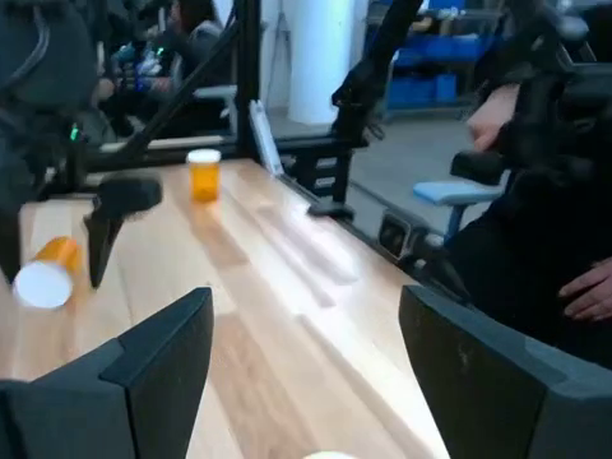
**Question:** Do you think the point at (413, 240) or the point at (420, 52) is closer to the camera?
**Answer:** the point at (413, 240)

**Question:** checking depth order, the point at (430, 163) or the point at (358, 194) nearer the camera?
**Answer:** the point at (358, 194)

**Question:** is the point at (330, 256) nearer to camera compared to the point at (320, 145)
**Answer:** yes

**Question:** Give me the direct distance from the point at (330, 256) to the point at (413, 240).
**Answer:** 9.2 centimeters

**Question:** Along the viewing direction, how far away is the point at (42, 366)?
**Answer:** 29.1 centimeters

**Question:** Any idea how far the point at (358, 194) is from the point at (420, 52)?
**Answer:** 235.4 centimeters

